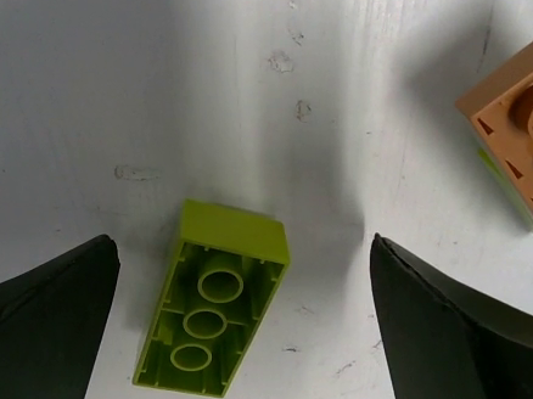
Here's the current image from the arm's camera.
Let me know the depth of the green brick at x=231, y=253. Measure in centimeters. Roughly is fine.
It's 14 centimeters away.
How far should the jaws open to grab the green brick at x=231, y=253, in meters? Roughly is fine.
Something like 0.03 meters.
